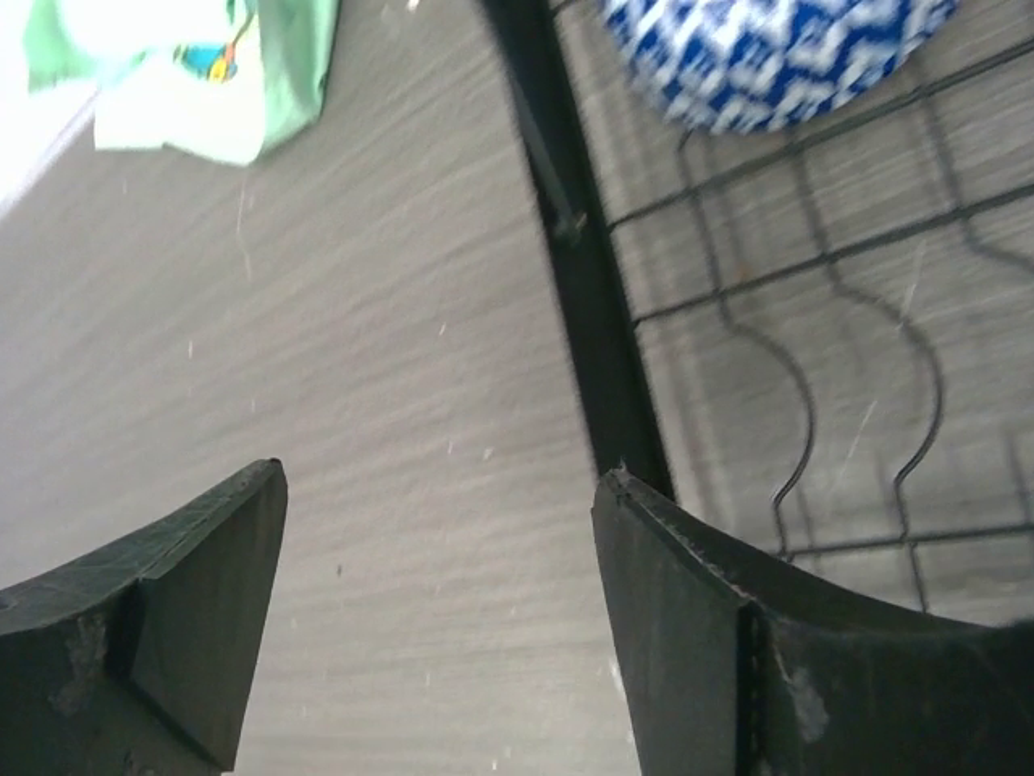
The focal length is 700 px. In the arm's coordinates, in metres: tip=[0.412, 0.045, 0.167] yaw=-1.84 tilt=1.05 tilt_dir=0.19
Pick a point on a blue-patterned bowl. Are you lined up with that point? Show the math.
Blue-patterned bowl: at (747, 65)
Going straight down, the gripper lands at: (656, 450)
Gap right in the picture ≈ 0.043 m
Gap up in the picture ≈ 0.109 m
Picture right, in the arm's axes = (cos(yaw), sin(yaw)) = (cos(-1.84), sin(-1.84)) = (-0.266, -0.964)
Picture up, in the arm's axes = (-sin(yaw), cos(yaw)) = (0.964, -0.266)
Move = gap right × picture right + gap up × picture up = 0.043 × (-0.266, -0.964) + 0.109 × (0.964, -0.266) = (0.094, -0.070) m
Target = tip + move = (0.412, 0.045) + (0.094, -0.070) = (0.506, -0.025) m
Length of the move = √(0.094² + (-0.070)²) = 0.117 m
Lined up (within 0.02 m)? 0.117 ≥ 0.02, so no
